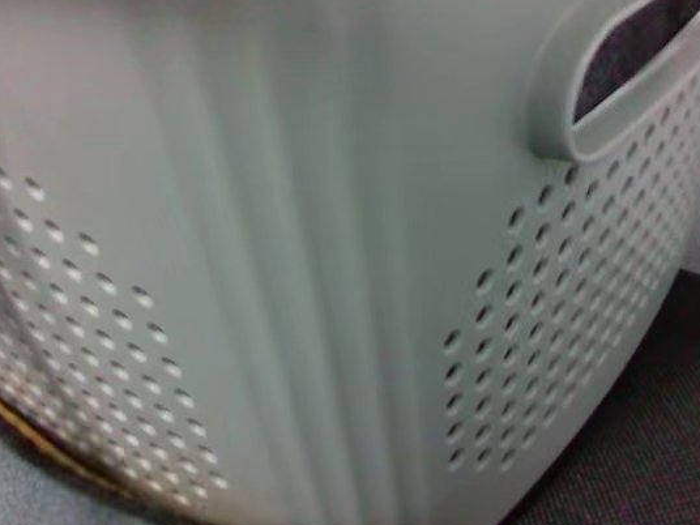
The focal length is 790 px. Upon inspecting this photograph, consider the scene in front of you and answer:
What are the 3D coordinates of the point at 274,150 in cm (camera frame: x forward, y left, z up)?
(12.1, 1.1, 1.7)

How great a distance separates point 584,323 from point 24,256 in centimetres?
14.0

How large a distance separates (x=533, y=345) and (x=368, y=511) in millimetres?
56

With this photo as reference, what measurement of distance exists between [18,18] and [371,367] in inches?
3.38

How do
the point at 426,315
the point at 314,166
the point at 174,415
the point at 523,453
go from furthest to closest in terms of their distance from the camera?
the point at 523,453 > the point at 174,415 > the point at 426,315 > the point at 314,166

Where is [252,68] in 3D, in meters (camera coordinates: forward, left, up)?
(0.111, 0.014, 0.027)

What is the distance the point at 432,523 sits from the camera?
0.199 m

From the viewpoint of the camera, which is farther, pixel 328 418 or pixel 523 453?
pixel 523 453

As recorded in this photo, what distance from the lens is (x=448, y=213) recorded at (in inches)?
5.70

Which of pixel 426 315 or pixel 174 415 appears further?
pixel 174 415

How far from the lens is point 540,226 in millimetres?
171

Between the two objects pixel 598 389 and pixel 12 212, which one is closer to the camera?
pixel 12 212

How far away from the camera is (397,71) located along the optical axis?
120 millimetres

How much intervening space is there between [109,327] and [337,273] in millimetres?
64

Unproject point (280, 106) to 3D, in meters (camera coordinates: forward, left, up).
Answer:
(0.116, 0.010, 0.023)

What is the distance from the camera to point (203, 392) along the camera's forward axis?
0.170 meters

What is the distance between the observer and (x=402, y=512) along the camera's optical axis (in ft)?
0.620

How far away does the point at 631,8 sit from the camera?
14.3cm

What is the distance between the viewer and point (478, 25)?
4.97 inches

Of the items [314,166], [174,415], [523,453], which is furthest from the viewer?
[523,453]

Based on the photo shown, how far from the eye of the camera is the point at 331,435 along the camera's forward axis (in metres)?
0.166
